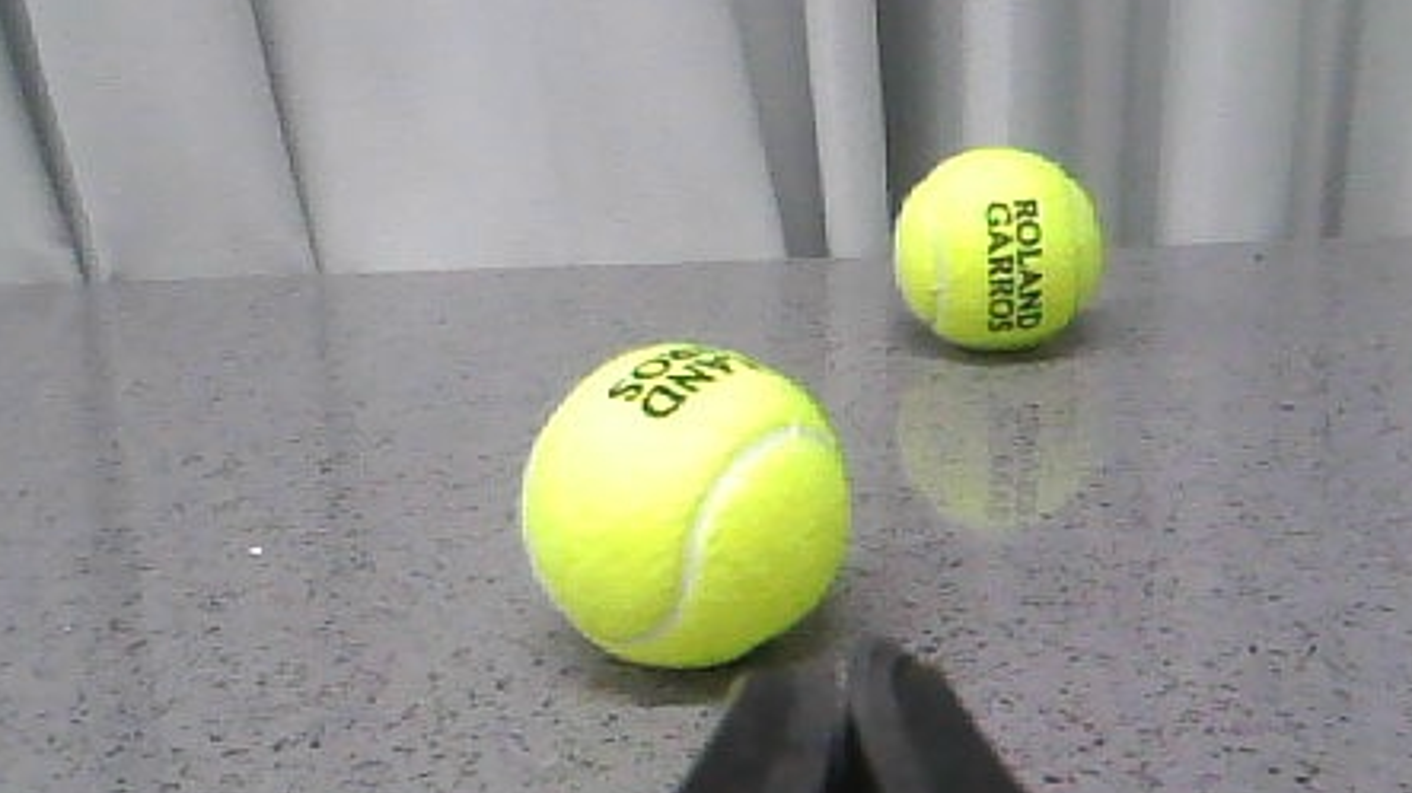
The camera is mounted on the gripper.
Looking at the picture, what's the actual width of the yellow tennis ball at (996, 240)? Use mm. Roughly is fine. 66 mm
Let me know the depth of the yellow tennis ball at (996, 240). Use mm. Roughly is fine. 493 mm
